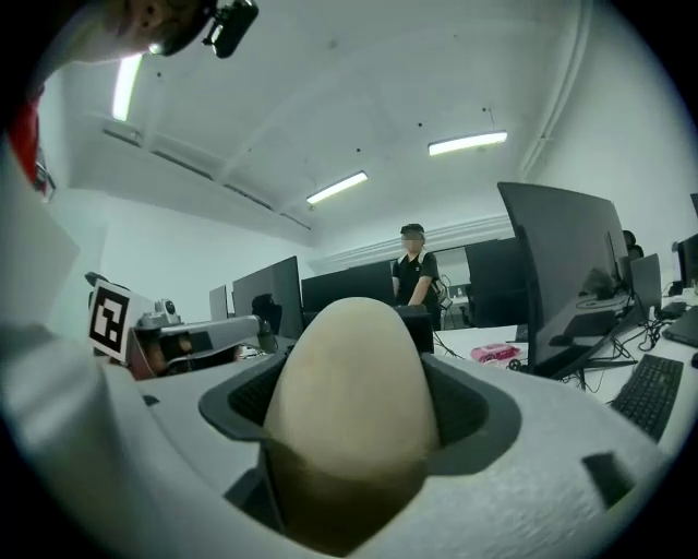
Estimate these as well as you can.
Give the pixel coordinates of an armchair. not in view
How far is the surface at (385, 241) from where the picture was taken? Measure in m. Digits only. 3.32
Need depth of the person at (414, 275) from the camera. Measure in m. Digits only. 1.35
